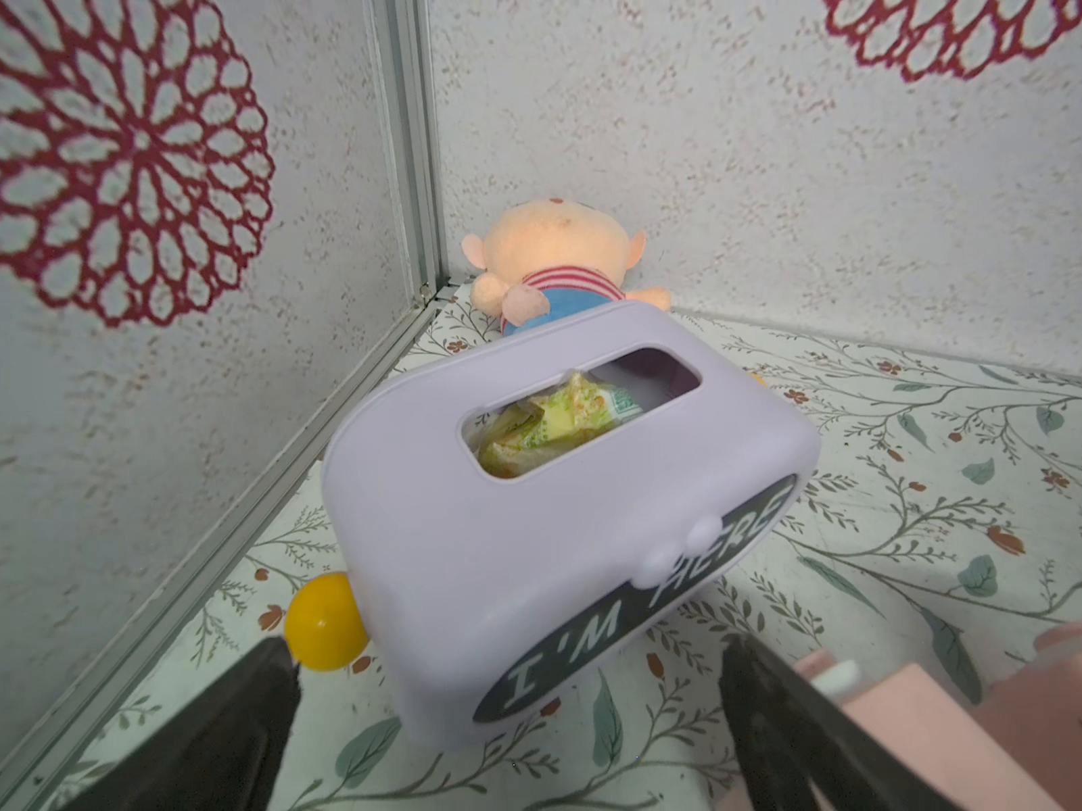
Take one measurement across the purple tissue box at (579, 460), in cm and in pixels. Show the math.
True span ≈ 15.1 cm
Edge pixels: (362, 617), (724, 356)
Apparent span = √((724 - 362)² + (617 - 356)²) = 446 px
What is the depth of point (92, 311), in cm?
22.0
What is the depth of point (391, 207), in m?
0.427
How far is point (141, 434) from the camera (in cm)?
25.4
